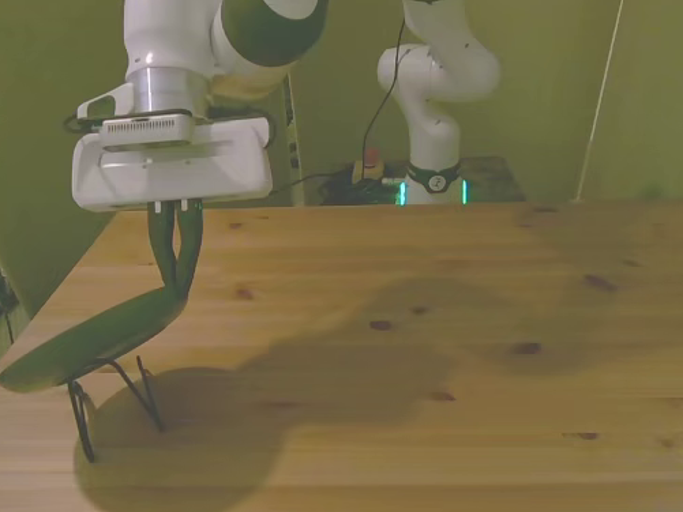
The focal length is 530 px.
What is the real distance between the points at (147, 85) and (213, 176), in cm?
10.6
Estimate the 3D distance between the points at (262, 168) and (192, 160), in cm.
7.1
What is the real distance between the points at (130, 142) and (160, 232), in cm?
9.7
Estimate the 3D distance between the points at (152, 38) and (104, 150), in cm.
12.2
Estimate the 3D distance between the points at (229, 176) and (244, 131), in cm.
4.8
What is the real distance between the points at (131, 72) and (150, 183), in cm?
11.0
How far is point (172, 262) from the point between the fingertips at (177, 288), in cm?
2.7
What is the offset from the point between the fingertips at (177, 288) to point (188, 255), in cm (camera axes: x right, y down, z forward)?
1.3, -3.3, -0.6
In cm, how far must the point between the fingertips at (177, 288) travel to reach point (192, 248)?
4.2
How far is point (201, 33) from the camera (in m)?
0.55
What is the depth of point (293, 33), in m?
0.51
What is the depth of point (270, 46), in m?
0.51
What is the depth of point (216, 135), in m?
0.54
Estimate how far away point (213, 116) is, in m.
0.55
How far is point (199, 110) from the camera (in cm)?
53.5
